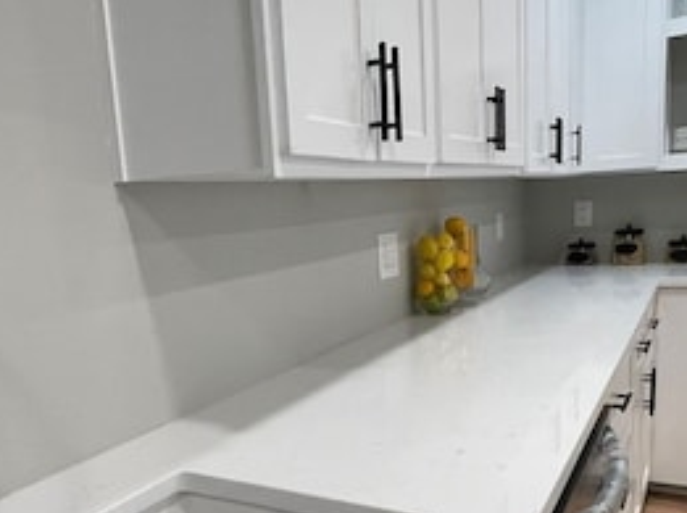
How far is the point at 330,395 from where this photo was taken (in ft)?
4.18

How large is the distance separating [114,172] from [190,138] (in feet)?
0.47

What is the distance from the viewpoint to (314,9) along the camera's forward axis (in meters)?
1.04

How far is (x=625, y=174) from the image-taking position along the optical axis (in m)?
3.34

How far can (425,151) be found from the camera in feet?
4.67

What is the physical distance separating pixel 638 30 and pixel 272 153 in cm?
252

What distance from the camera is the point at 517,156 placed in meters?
2.07

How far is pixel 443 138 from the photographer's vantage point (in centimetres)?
152

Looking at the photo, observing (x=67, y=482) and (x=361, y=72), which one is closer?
(x=67, y=482)

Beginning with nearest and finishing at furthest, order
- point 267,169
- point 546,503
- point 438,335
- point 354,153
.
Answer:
point 546,503
point 267,169
point 354,153
point 438,335

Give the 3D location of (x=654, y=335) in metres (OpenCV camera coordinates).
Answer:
(1.12, 0.31, 2.54)

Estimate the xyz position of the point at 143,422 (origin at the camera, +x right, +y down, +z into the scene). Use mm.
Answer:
(-335, 278, 1077)

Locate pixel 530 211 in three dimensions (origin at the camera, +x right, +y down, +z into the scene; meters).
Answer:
(0.92, -0.20, 3.55)

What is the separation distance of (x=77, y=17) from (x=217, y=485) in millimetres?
696

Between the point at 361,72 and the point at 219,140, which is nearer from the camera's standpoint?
the point at 219,140

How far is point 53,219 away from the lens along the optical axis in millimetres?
939

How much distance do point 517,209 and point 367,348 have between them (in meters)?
1.93

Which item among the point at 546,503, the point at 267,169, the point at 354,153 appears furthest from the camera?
the point at 354,153

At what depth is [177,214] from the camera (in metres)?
1.17

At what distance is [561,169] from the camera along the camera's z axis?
270cm

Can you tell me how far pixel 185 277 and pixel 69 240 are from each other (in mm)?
258

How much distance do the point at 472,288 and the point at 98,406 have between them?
61.4 inches

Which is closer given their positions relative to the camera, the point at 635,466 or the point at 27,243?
the point at 27,243
